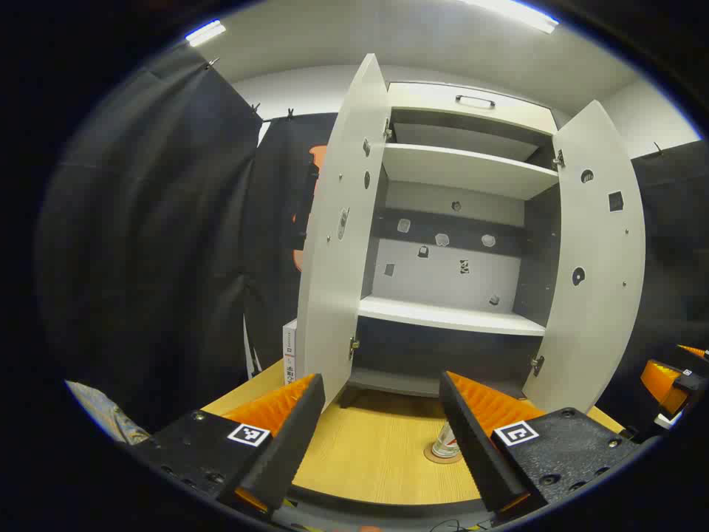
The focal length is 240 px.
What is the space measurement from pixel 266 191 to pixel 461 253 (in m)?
0.925

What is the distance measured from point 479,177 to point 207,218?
0.980 m

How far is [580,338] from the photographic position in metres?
0.262

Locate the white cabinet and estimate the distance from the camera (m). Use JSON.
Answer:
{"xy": [463, 171], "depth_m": 0.569}

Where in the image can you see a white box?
[289, 351]

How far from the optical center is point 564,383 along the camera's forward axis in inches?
10.23

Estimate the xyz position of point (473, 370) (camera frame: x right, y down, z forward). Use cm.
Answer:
(34.2, 35.4, 57.2)

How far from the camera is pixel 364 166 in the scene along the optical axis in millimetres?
397

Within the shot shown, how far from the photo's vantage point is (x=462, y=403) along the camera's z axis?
0.307 ft

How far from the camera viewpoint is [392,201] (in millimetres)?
775

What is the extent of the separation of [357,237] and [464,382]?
1.148ft

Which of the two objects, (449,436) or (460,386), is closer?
(460,386)

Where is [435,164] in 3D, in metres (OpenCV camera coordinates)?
(0.214, -0.321, 0.569)

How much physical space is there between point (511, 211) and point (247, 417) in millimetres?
888

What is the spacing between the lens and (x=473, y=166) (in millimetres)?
521

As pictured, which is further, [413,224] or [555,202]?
[413,224]

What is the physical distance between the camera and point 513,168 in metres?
0.454

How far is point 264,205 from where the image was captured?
104.5 cm

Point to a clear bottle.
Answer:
(446, 442)

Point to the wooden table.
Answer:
(371, 454)

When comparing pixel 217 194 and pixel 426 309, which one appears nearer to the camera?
pixel 426 309
